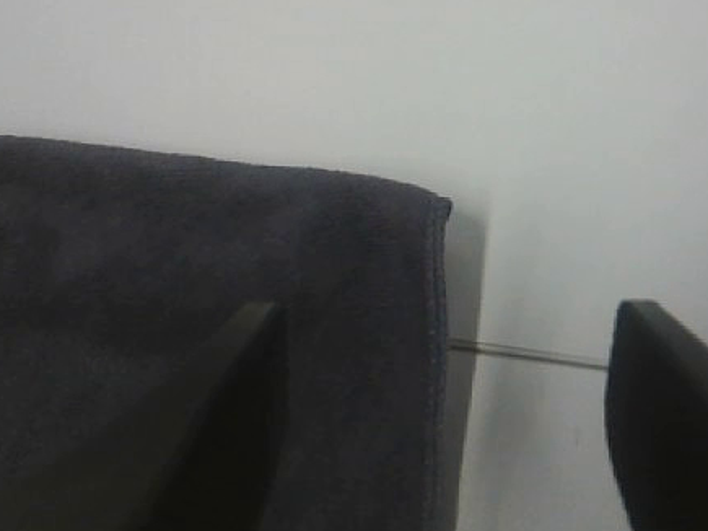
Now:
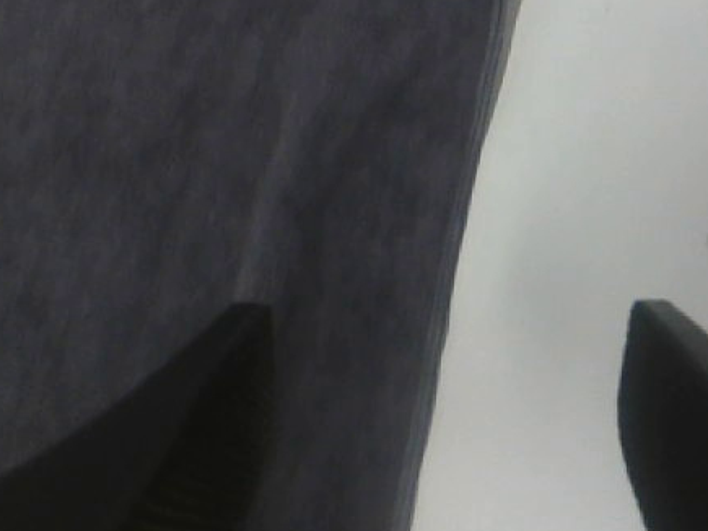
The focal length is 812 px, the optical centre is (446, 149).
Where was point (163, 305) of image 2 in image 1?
out of view
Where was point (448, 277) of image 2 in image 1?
out of view
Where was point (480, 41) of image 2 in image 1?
[413, 503]
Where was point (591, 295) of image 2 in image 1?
out of view
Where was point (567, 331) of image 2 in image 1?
out of view
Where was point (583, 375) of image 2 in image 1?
out of view
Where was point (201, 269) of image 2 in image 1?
out of view
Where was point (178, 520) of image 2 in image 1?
on the gripper
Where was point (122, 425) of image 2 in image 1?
on the gripper
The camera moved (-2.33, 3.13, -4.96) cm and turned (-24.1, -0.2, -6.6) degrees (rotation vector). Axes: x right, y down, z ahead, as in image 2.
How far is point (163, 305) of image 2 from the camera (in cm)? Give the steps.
Same point in image 1: out of view, so can't triangulate
Depth by eye ≈ 26.5 cm
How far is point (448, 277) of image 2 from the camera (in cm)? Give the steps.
Same point in image 1: out of view, so can't triangulate
Depth by eye ≈ 25.9 cm
